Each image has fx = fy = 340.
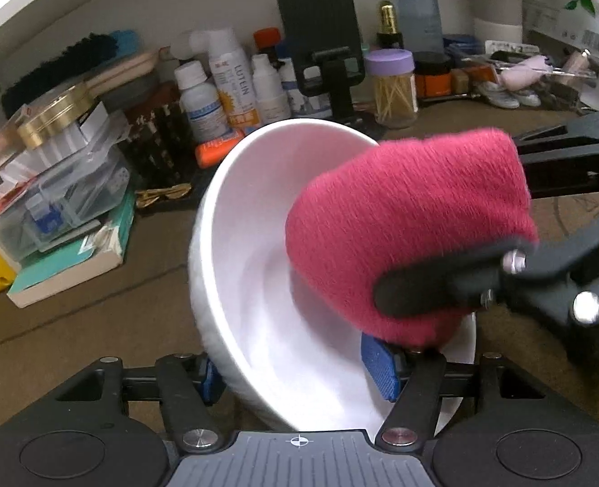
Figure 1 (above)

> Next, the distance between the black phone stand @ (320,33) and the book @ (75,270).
293 mm
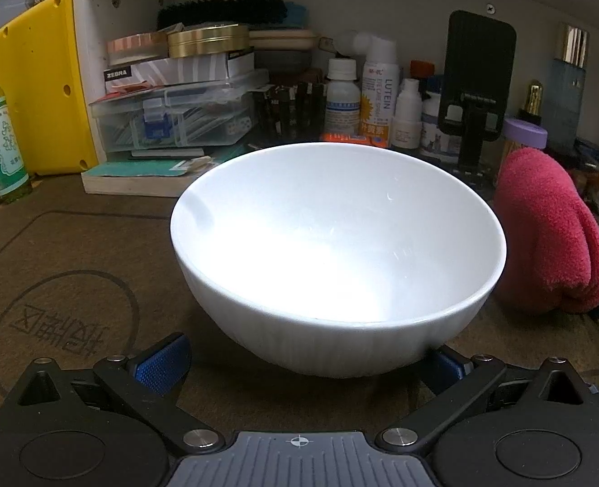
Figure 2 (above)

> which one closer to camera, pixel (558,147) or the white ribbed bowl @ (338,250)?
the white ribbed bowl @ (338,250)
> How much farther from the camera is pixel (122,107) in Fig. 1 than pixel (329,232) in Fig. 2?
122 mm
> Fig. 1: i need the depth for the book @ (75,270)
245 mm
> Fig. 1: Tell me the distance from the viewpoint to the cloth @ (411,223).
104 mm
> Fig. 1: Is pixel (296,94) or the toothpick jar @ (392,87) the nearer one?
the toothpick jar @ (392,87)
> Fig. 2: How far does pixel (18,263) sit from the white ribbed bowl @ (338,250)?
241 mm
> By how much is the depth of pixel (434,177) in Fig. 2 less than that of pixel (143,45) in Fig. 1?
169 mm
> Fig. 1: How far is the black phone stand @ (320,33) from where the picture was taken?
251 mm
